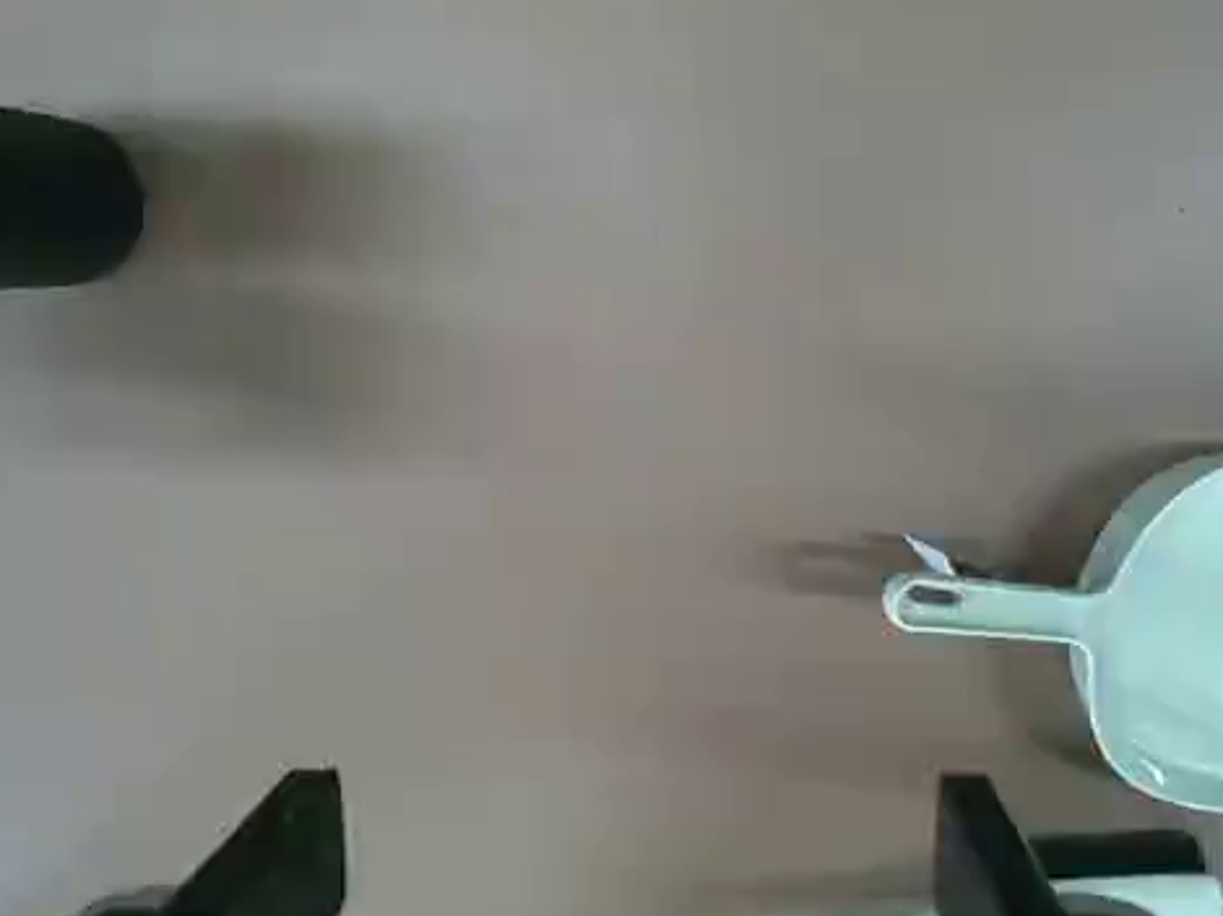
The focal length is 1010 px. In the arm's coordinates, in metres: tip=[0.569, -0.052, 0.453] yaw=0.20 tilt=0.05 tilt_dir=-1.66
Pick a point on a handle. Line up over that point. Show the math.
Handle: at (922, 602)
Spot straight below the gripper: (710, 410)
Gap right in the image ≈ 0.118 m
Gap up in the image ≈ -0.099 m
Image right, in the arm's axes = (cos(yaw), sin(yaw)) = (cos(0.20), sin(0.20)) = (0.980, 0.199)
Image up, in the arm's axes = (-sin(yaw), cos(yaw)) = (-0.199, 0.980)
Move = gap right × image right + gap up × image up = 0.118 × (0.980, 0.199) + (-0.099) × (-0.199, 0.980) = (0.135, -0.074) m
Target = tip + move = (0.569, -0.052) + (0.135, -0.074) = (0.704, -0.126) m
Length of the move = √(0.135² + (-0.074)²) = 0.154 m
Lined up already (within 0.02 m)? 0.154 ≥ 0.02, so no
